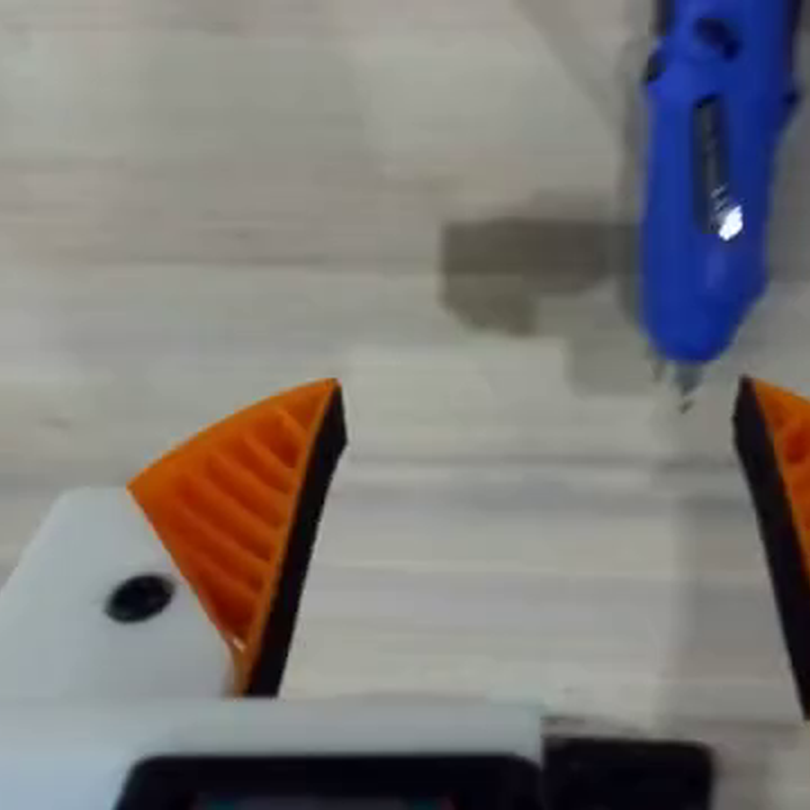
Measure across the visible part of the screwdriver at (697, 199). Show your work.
Physical span ≈ 4.6 cm
Edge pixels: (641, 198), (769, 202)
Apparent span = √((769 - 641)² + (202 - 198)²) = 128 px
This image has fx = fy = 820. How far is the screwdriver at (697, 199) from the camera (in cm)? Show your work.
Depth = focal length × physical span / apparent span = 820 × 4.6 / 128 = 29.5 cm
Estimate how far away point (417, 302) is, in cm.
35.5
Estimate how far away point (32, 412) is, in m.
0.383
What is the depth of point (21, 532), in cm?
40.3
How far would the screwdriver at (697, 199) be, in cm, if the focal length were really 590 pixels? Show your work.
Depth = focal length × physical span / apparent span = 590 × 4.6 / 128 = 21.2 cm
